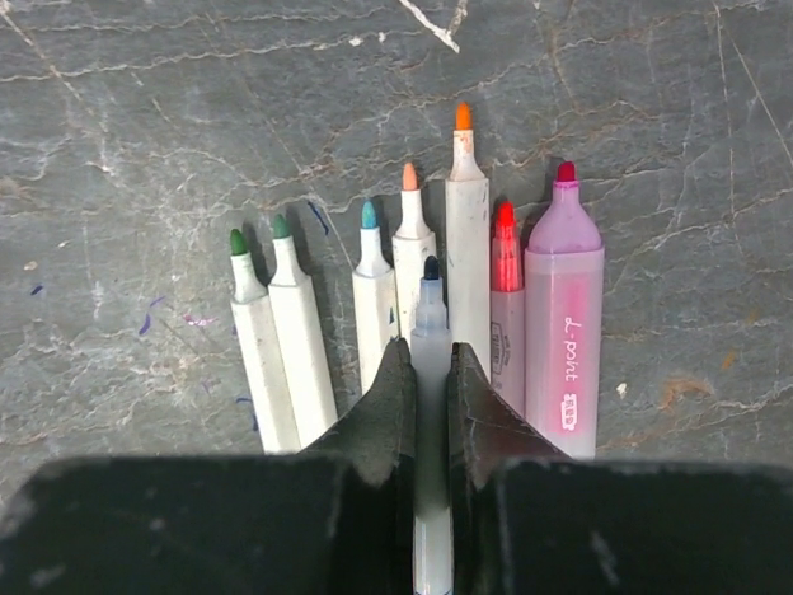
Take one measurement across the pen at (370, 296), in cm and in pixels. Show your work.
Physical size ≈ 1.2 cm
Edge pixels: (353, 298), (395, 295)
Size in the image = √((395 - 353)² + (298 - 295)²) = 42 px
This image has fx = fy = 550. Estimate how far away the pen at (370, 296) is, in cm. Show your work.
Distance = focal length · physical size / size in the image = 550 · 1.2 / 42 = 15.7 cm
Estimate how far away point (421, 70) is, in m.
0.152
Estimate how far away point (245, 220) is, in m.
0.160
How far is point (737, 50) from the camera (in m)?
0.158
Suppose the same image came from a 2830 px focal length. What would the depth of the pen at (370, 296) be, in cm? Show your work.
Distance = focal length · physical size / size in the image = 2830 · 1.2 / 42 = 80.9 cm
